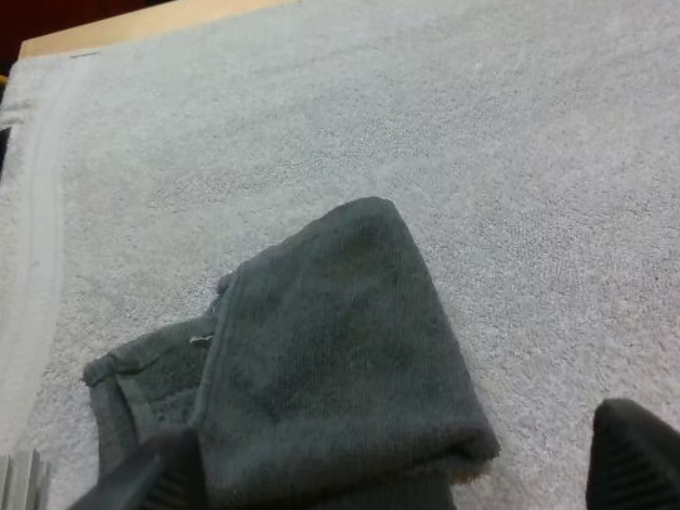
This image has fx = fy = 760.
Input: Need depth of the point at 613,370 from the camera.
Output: 28 cm
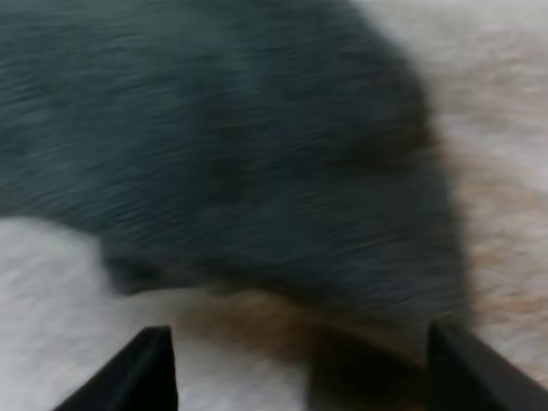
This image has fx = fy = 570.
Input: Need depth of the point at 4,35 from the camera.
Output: 15 cm
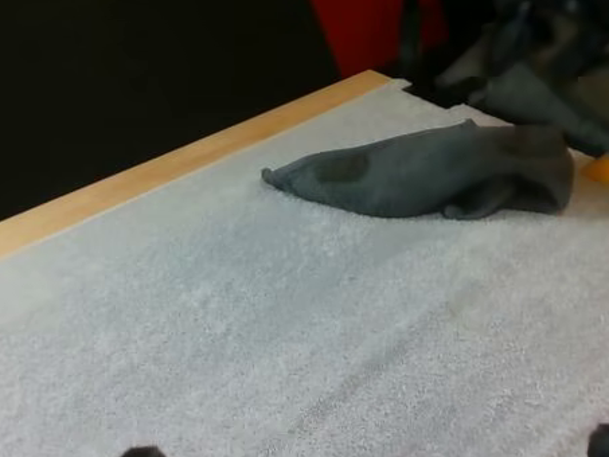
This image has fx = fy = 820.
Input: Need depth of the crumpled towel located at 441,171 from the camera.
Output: 57 cm
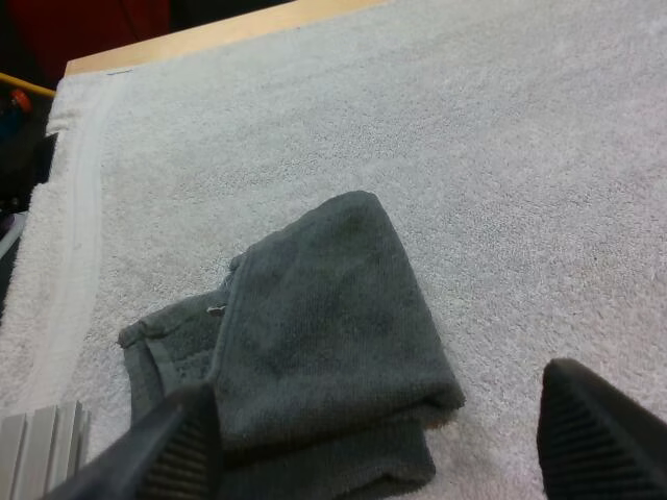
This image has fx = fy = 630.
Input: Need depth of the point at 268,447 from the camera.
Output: 25 cm
